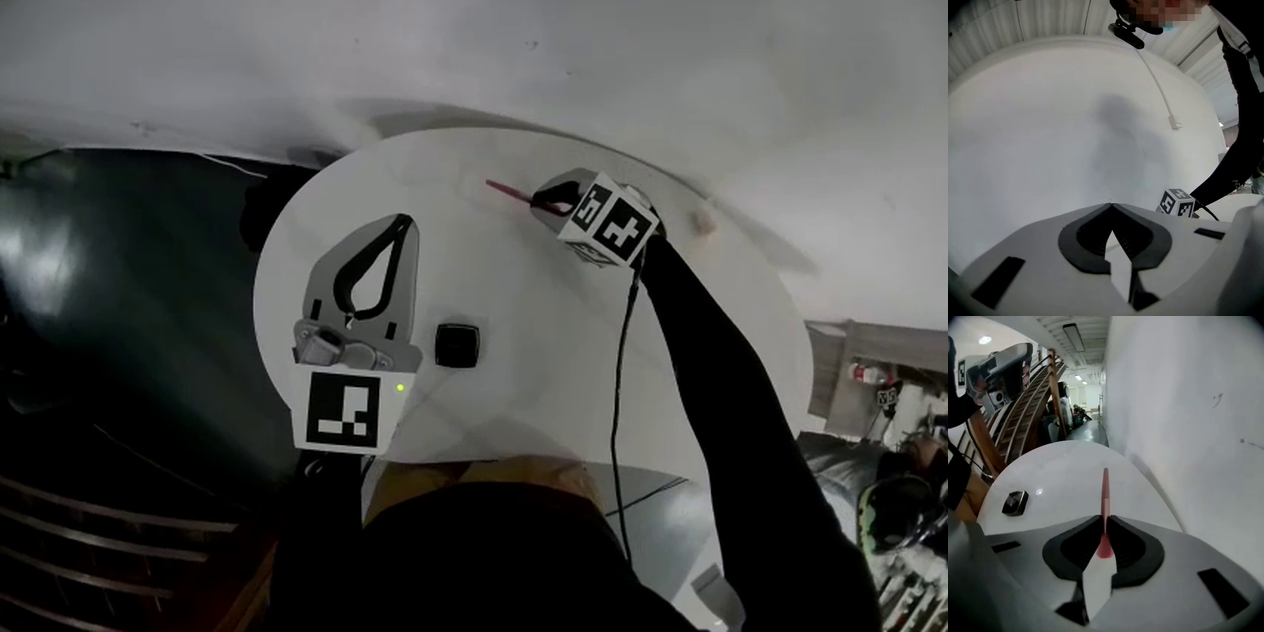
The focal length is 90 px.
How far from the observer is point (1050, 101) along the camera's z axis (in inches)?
14.06

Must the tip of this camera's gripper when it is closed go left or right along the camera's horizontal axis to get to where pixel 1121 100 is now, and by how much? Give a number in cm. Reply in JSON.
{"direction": "right", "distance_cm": 6.5}

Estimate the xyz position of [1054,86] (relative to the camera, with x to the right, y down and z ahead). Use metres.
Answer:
(-0.266, -0.361, 0.371)

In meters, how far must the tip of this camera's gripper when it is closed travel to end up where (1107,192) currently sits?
0.268

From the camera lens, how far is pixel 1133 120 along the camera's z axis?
0.441 m

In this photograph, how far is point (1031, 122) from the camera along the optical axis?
0.328 metres

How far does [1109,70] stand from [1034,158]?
25.72 inches

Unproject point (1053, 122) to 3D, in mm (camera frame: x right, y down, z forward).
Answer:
(-220, -144, 349)

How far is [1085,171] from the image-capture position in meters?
0.355

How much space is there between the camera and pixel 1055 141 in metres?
0.342

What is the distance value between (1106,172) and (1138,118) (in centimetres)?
32.6

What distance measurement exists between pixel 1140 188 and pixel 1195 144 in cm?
66.9

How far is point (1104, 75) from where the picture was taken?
0.449 m

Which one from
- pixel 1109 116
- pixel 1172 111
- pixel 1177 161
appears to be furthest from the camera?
pixel 1172 111

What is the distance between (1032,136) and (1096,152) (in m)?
0.273

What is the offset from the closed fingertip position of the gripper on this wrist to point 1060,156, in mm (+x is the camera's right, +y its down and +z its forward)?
(-191, -58, 230)

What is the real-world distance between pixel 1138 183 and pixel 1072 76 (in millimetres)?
653

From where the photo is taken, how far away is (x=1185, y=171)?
49.8cm

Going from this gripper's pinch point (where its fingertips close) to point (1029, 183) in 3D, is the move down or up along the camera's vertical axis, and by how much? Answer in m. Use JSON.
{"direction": "down", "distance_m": 0.043}

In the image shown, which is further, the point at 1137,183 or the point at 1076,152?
the point at 1137,183

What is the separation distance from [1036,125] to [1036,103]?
0.117 meters

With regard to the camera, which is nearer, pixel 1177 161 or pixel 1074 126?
pixel 1074 126

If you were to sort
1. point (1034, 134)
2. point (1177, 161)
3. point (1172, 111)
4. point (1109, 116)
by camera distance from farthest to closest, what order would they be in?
point (1172, 111)
point (1177, 161)
point (1109, 116)
point (1034, 134)

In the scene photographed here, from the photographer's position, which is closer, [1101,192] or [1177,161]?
[1101,192]

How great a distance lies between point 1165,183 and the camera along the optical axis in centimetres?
44.0

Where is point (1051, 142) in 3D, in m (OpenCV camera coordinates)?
(-0.212, -0.061, 0.339)

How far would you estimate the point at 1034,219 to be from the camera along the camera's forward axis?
280mm
